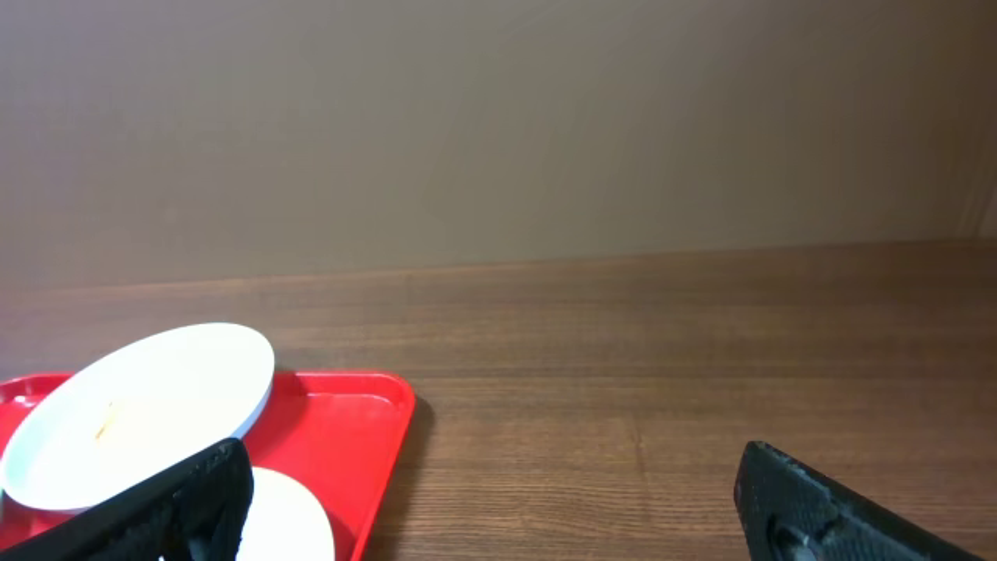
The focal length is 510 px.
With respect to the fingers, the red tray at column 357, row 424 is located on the left.
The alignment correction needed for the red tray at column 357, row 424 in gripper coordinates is 10.4cm left and 18.7cm down.
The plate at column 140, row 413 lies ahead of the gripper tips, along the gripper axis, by 24.6cm.
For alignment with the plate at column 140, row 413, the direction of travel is left.
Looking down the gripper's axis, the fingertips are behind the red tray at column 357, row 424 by 22.8cm.
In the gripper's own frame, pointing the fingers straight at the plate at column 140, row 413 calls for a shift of 28.4cm left and 19.4cm down.
